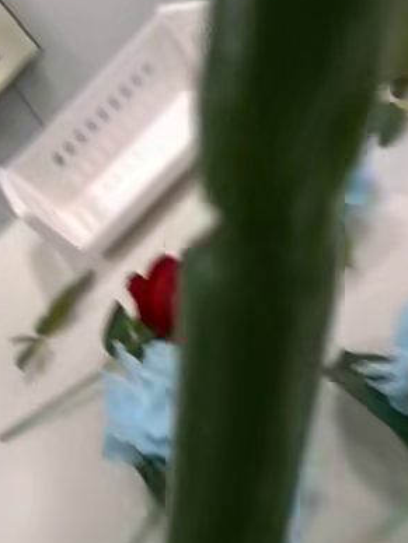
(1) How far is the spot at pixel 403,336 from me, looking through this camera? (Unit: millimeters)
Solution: Approx. 306 mm
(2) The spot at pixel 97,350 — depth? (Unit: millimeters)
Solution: Approx. 597 mm
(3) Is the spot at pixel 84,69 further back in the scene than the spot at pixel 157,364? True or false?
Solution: True
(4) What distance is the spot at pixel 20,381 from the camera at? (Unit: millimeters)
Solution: Approx. 660 mm
